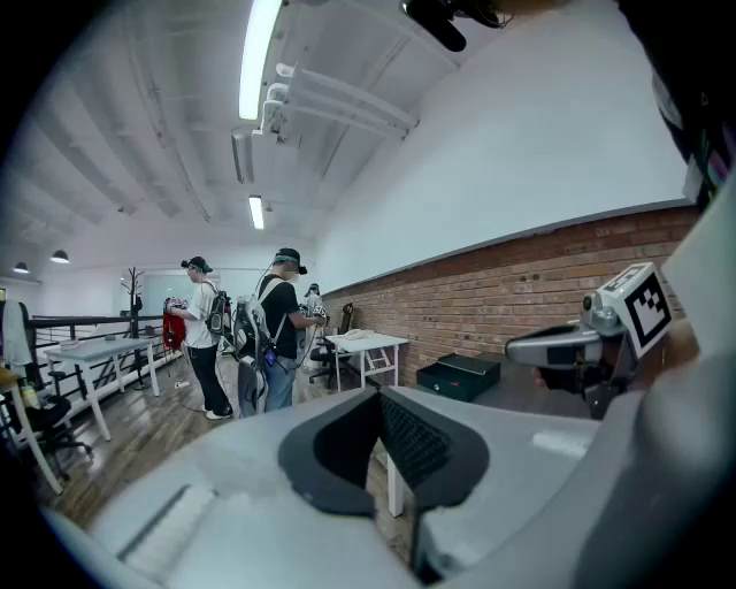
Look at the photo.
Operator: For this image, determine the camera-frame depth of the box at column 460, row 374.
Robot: About 0.62 m from the camera.
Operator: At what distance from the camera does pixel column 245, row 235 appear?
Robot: That's 3.69 m.
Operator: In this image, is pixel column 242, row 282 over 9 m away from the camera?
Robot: No.
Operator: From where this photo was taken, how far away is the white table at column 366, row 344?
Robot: Maybe 1.49 m.
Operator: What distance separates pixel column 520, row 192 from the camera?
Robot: I'd estimate 0.63 m.
